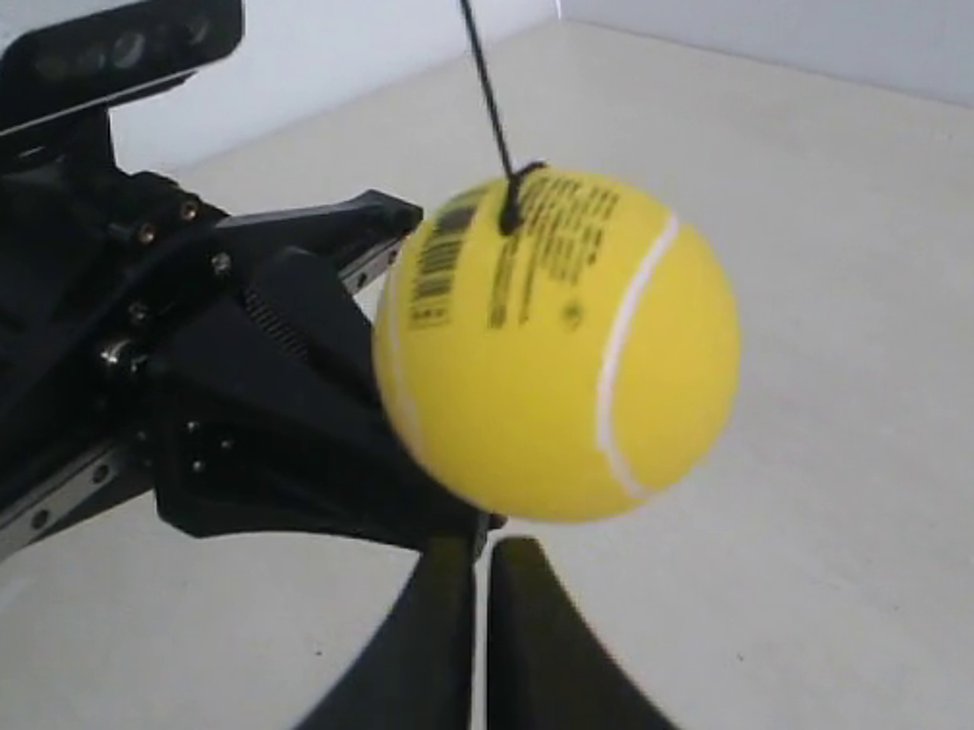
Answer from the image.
### Can you see a ball? True or false?
True.

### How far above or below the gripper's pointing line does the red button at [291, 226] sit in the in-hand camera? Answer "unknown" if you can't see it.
unknown

